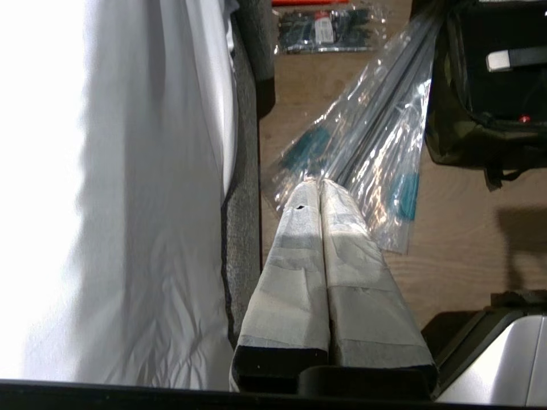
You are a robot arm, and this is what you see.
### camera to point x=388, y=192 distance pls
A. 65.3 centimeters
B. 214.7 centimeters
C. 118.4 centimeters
A

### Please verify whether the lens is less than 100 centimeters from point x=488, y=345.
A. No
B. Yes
B

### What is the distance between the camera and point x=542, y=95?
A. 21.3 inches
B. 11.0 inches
A

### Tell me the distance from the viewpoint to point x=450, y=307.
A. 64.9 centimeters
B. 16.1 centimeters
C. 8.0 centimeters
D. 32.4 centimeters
A

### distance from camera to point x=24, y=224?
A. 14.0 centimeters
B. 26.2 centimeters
A

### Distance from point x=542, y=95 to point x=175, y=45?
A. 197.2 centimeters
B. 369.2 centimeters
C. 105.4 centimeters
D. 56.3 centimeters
D

